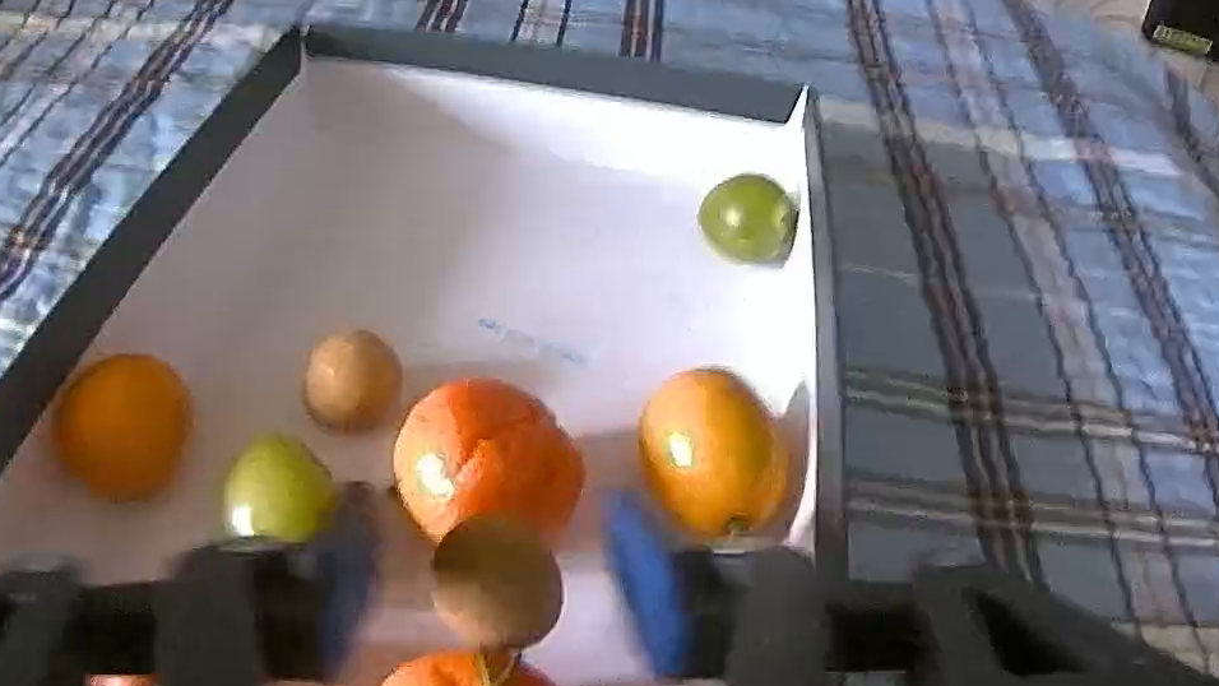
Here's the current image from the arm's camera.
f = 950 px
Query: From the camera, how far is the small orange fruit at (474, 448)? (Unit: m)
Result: I'd say 0.186 m.
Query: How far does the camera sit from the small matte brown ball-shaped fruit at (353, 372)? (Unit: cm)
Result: Depth: 21.6 cm.
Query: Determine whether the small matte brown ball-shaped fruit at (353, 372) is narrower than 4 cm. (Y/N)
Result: Y
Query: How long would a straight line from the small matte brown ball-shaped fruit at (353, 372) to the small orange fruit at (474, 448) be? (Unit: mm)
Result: About 43 mm.
